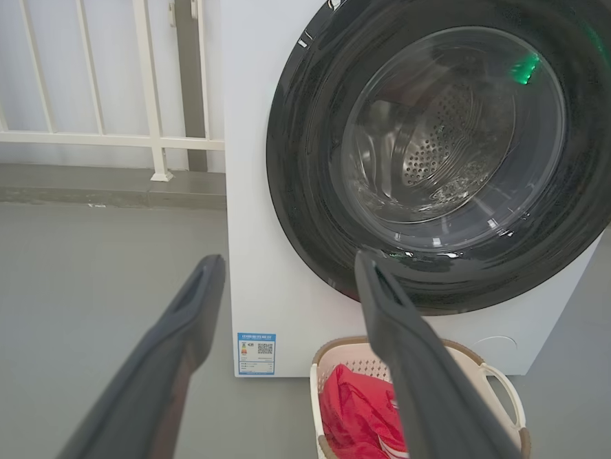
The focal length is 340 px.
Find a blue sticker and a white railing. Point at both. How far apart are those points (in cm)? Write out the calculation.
Blue sticker: pixel (256, 344), depth ≈ 55.7 cm
White railing: pixel (78, 139), depth ≈ 106.6 cm
Offset in the image plane ≈ 76.1 cm
Depth offset = 106.6 − 55.7 = 50.9 cm
Distance = √(offset in the image plane² + depth offset²) = √(76.1² + 50.9²) = 91.6 cm
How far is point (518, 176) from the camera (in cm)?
46.6
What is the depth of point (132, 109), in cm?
105.4
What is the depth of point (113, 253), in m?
0.838
